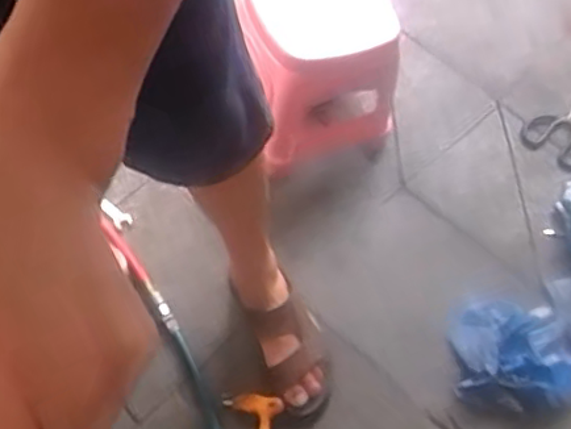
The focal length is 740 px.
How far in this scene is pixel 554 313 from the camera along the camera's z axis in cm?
116.0

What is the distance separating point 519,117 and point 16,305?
1.275 m

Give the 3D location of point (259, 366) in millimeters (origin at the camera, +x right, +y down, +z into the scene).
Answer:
(-36, 215, 1039)

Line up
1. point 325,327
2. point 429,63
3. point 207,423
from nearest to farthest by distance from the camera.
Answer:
point 207,423, point 325,327, point 429,63

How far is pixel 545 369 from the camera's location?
1.077 metres

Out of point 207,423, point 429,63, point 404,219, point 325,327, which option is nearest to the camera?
point 207,423

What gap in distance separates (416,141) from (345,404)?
1.866 feet

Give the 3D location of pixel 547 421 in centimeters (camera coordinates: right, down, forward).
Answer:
(36.9, 29.1, 104.0)

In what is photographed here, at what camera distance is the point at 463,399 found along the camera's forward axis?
3.470ft

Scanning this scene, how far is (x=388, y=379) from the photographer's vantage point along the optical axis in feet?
3.565

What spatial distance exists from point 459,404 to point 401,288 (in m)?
0.199

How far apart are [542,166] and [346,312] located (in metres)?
0.484

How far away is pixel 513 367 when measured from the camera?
1.072m

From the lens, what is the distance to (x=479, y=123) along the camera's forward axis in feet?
4.572

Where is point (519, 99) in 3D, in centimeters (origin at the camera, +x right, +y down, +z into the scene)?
(43.4, -21.4, 139.0)

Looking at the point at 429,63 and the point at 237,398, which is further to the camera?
the point at 429,63

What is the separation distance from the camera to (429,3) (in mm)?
1552

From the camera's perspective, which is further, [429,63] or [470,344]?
[429,63]

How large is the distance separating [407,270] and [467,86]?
44.4 centimetres

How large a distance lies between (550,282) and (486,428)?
31.7 centimetres

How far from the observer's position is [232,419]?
3.323 ft

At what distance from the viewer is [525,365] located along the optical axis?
1079mm

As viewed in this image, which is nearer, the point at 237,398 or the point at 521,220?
the point at 237,398
